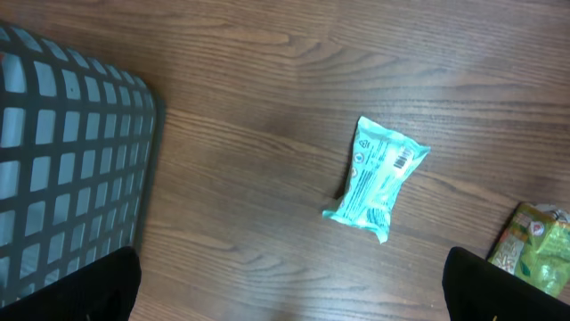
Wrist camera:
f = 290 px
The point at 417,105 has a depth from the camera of 337 mm.
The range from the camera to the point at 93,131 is 255 mm.
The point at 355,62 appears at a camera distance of 344 mm.
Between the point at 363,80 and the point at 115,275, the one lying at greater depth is the point at 363,80.
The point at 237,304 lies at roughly 413 mm from the camera.
